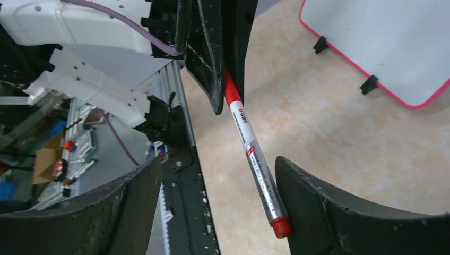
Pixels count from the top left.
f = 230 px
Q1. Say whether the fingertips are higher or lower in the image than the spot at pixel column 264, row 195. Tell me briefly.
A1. The fingertips are higher in the image.

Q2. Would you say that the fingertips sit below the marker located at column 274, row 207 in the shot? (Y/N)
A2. N.

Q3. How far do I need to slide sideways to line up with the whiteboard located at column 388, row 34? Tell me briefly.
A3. 10.9 in right, roughly.

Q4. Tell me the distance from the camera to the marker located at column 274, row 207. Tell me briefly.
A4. Around 4.6 in.

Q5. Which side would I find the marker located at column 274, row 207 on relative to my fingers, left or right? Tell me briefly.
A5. Right.

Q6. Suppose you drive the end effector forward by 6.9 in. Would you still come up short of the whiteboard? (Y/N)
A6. Y

